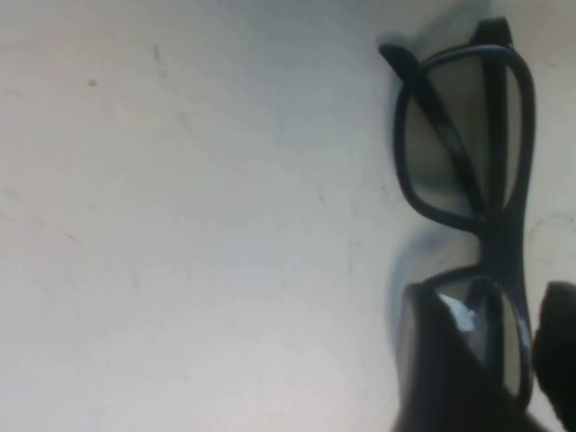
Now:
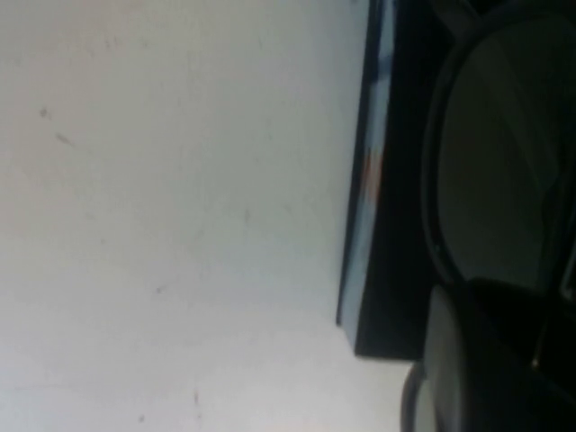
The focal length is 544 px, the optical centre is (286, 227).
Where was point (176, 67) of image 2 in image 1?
out of view
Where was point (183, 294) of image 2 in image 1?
out of view
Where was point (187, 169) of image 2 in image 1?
out of view
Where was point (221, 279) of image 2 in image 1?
out of view
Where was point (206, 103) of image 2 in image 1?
out of view
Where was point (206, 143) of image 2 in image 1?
out of view
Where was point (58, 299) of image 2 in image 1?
out of view
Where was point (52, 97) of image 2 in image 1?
out of view
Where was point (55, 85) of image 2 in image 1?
out of view
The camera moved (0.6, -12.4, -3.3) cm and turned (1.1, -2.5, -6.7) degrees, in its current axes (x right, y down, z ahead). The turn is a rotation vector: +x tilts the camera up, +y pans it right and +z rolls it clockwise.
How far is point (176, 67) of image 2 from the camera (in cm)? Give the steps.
Same point in image 1: out of view, so can't triangulate
Depth ≈ 21.1 cm
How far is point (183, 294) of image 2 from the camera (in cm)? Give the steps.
Same point in image 1: out of view, so can't triangulate
Depth ≈ 22.4 cm
